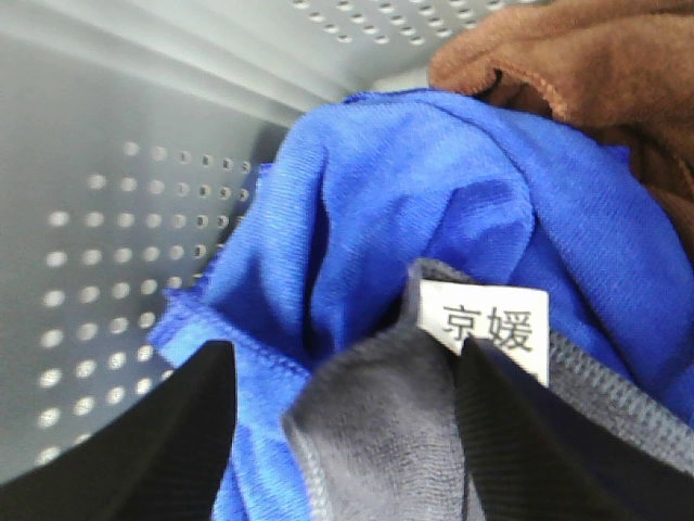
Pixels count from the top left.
What's the distance between the bright blue cloth @ column 435, row 206 and the brown cloth @ column 586, row 64? Use millimeters. Roughly is fine.
67 millimetres
If you measured straight from the greyish-lavender towel @ column 374, row 429 to the surface at column 195, row 360 with a ruler, what would you get? Use millimeters. Roughly is fine.
56 millimetres
The grey perforated basket @ column 98, row 164 and the surface at column 200, row 208: distance? Use millimeters. Roughly is fine.
41 millimetres
Please tell me the depth of the bright blue cloth @ column 435, row 206 as seen from the camera. Use millimeters. Roughly is fine.
158 millimetres
depth from camera for the greyish-lavender towel @ column 374, row 429
Use millimeters. Roughly is fine.
137 millimetres
